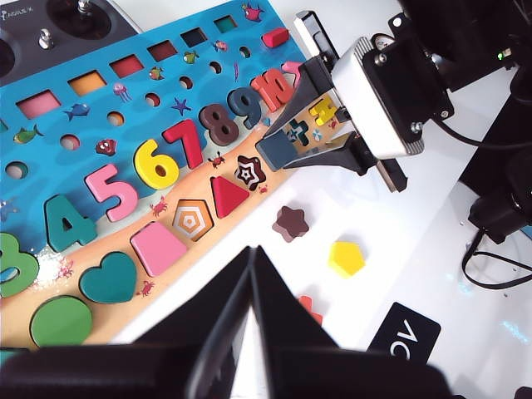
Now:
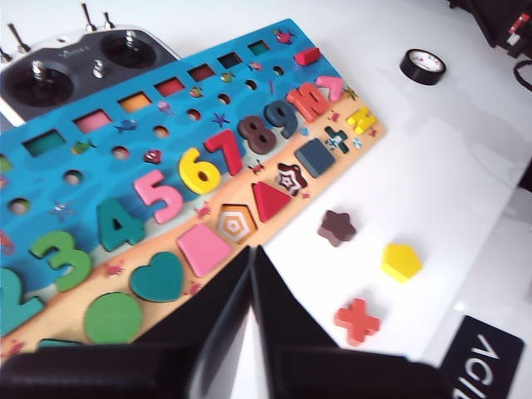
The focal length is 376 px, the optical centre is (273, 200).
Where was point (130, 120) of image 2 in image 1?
[81, 105]
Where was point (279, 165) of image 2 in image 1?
[239, 157]
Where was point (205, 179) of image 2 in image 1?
[163, 174]
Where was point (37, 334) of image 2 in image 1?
out of view
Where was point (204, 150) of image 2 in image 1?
[162, 142]
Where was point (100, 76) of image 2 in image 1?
[47, 46]
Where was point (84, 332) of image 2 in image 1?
[30, 338]
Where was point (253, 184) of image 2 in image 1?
[212, 179]
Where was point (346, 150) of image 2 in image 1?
[306, 142]
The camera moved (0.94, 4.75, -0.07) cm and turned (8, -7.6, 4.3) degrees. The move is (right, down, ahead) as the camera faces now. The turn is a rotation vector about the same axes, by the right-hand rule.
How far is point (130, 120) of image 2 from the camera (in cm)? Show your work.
Match in image 1: (81, 105)
Lens distortion: small
Corrected for the turn = (81, 105) rotated by (-8, 7.6, -4.3) degrees = (140, 175)
Parallax in y = 175 - 120 = 55 px
Pixels from centre = 175 - 200 = -25 px
Depth = (focal length * move down - pixels from centre * move ahead) / parallax = (376 * 4.75 - (-25) * (-0.07)) / 55 = (1786 - 1.75) / 55 = 1784.25 / 55 = 32.4 cm
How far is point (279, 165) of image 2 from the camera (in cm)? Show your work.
Match in image 1: (239, 157)
Lens distortion: small
Corrected for the turn = (239, 157) rotated by (-8, 7.6, -4.3) degrees = (288, 211)
Parallax in y = 211 - 165 = 46 px
Pixels from centre = 211 - 200 = 11 px
Depth = (focal length * move down - pixels from centre * move ahead) / parallax = (376 * 4.75 - 11 * (-0.07)) / 46 = (1786 - (-0.77)) / 46 = 1786.77 / 46 = 38.8 cm
